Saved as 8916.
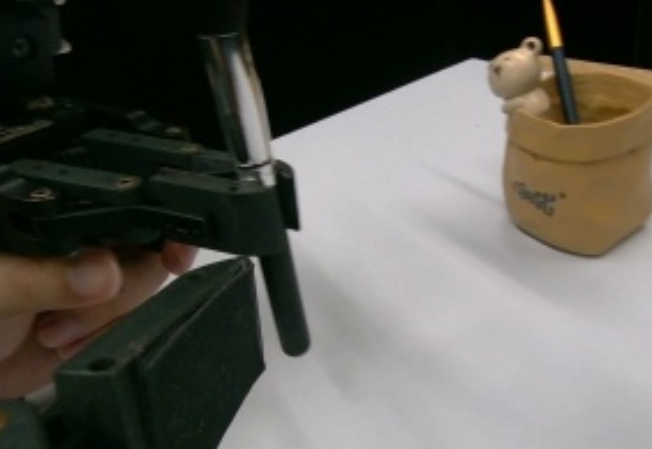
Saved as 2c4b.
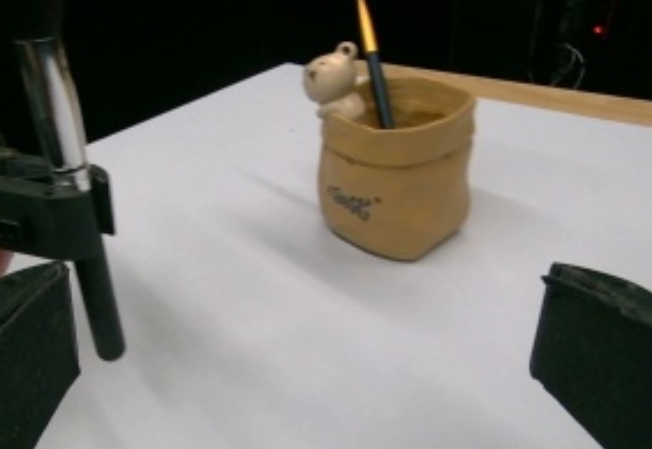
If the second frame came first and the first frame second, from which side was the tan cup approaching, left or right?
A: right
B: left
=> B
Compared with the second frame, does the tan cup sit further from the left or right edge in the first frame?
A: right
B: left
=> B
